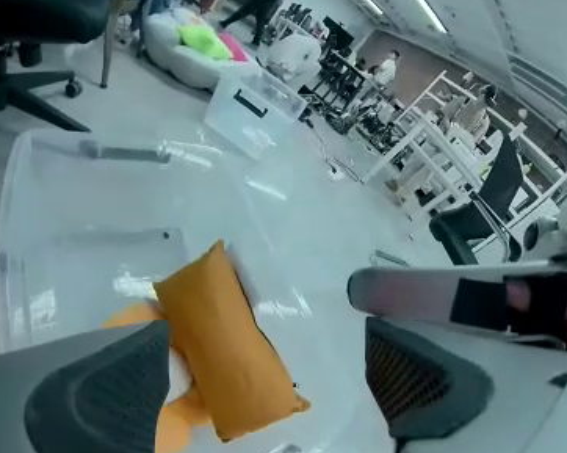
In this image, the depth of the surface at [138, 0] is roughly 79.6 cm.
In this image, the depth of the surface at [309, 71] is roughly 227.3 cm.
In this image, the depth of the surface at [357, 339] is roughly 89.3 cm.
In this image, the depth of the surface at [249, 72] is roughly 133.1 cm.
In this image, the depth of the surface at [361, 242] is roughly 139.0 cm.
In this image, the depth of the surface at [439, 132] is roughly 167.4 cm.
